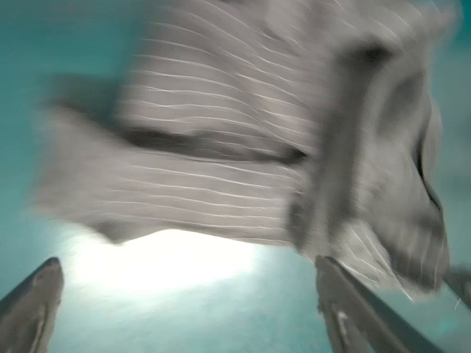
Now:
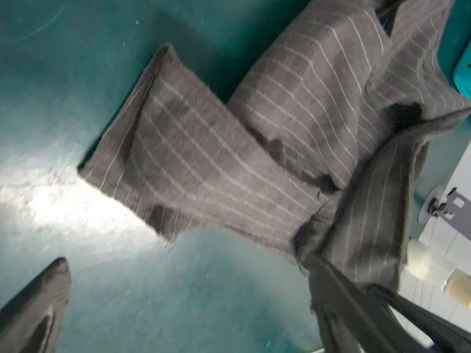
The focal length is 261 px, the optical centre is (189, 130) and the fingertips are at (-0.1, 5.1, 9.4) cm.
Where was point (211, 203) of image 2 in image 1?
[130, 204]
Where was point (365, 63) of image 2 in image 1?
[228, 35]
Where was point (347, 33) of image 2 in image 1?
[189, 21]
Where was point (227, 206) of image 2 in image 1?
[152, 204]
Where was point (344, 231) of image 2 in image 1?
[334, 200]
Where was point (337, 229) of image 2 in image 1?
[323, 201]
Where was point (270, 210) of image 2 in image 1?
[213, 199]
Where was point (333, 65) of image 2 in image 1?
[202, 48]
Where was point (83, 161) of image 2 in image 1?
[37, 198]
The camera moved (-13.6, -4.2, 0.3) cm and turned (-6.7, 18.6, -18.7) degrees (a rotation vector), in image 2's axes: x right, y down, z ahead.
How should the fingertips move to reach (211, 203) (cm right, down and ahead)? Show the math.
Same point in image 1: (130, 204)
Lens distortion: small
With the camera's turn undone = (130, 204) rotated by (6.7, -18.6, 18.7) degrees = (15, 140)
Disparity in x = 15 - 211 = -196 px
Pixels from centre = 15 - 189 = -174 px
Depth = (focal length * move right - pixels from centre * move ahead) / disparity = (261 * (-13.6) - (-174) * 0.3) / (-196) = (-3549.6 - (-52.2)) / (-196) = -3497.4 / (-196) = 17.8 cm
Right of the camera: about 1.5 cm
Down from the camera: about 4.7 cm
From the fingertips = (right, down, depth) - fingertips = (1.5, 4.7, 17.8) - (-0.1, 5.1, 9.4) = (1.6, -0.4, 8.4) cm
Between the fingers? no
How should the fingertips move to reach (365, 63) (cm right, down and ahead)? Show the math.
Same point in image 1: (228, 35)
Lens distortion: small
With the camera's turn undone = (228, 35) rotated by (6.7, -18.6, 18.7) degrees = (179, 5)
Disparity in x = 179 - 365 = -186 px
Pixels from centre = 179 - 189 = -10 px
Depth = (focal length * move right - pixels from centre * move ahead) / disparity = (261 * (-13.6) - (-10) * 0.3) / (-186) = (-3549.6 - (-3)) / (-186) = -3546.6 / (-186) = 19.1 cm
Right of the camera: about 12.9 cm
Down from the camera: about -4.6 cm
From the fingertips = (right, down, depth) - fingertips = (12.9, -4.6, 19.1) - (-0.1, 5.1, 9.4) = (13.0, -9.7, 9.7) cm
Between the fingers? no
